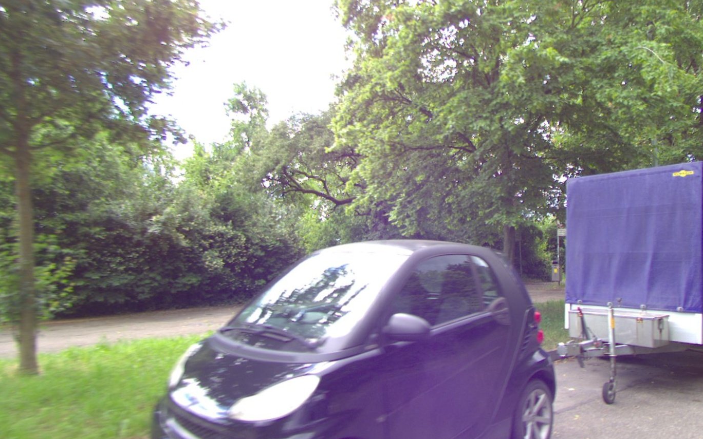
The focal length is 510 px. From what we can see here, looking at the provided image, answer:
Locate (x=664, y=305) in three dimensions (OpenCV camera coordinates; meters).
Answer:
(3.44, 0.90, 5.39)

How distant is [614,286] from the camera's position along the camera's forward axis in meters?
5.86

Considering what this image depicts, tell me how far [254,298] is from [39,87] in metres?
3.33

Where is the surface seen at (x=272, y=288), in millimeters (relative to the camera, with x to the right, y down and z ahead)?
(-575, 490, 3739)

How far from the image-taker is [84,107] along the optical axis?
6.23 meters

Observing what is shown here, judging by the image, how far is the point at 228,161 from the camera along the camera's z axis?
21.4 metres

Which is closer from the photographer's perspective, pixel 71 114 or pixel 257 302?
pixel 257 302

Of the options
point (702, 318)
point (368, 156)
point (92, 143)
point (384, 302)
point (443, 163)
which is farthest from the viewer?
point (443, 163)

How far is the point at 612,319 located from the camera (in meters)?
5.12

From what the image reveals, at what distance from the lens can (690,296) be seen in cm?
519

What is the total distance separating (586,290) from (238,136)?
21.4m

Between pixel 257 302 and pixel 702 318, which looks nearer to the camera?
pixel 257 302

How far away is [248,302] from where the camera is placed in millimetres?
3584

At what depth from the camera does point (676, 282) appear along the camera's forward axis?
5318 millimetres

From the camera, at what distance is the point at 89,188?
535 inches

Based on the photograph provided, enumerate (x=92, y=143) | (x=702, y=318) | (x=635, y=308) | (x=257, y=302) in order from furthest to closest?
(x=92, y=143)
(x=635, y=308)
(x=702, y=318)
(x=257, y=302)

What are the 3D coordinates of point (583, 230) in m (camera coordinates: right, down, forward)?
(2.90, 0.13, 6.23)

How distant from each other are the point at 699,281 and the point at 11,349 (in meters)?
9.44

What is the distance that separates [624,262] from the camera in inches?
227

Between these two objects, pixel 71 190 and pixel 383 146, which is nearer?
pixel 383 146

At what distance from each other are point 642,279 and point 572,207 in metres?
1.21

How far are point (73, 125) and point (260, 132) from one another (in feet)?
57.1

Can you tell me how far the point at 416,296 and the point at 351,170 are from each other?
5.95 metres
